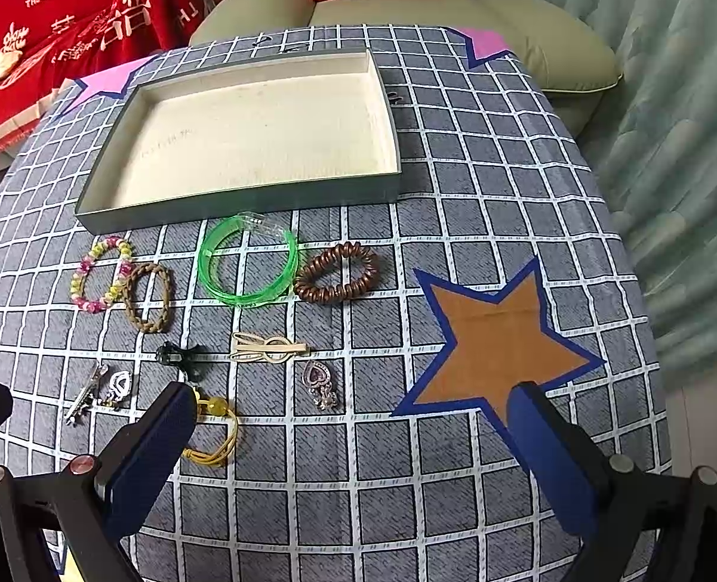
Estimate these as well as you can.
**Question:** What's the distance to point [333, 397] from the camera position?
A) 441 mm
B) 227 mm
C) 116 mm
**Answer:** B

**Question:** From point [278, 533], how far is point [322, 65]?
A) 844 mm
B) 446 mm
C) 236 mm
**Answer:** B

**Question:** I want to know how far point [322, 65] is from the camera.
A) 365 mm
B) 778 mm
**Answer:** A

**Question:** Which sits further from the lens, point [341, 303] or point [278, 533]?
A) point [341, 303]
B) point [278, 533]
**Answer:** A

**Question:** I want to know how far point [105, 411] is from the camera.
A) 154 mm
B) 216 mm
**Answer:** B

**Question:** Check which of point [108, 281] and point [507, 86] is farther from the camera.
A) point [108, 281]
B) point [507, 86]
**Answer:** B

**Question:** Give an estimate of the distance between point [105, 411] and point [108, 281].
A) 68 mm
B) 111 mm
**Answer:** B

